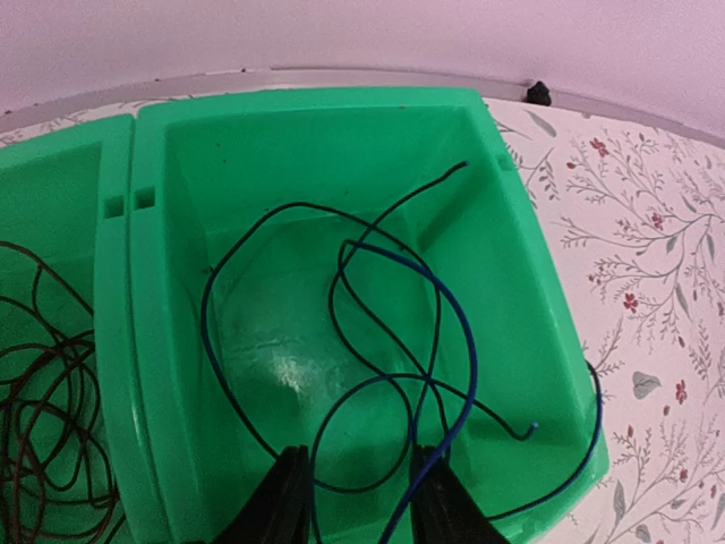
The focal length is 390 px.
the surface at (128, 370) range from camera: 7.7 centimetres
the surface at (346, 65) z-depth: 25.0 centimetres
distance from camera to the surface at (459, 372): 16.6 centimetres
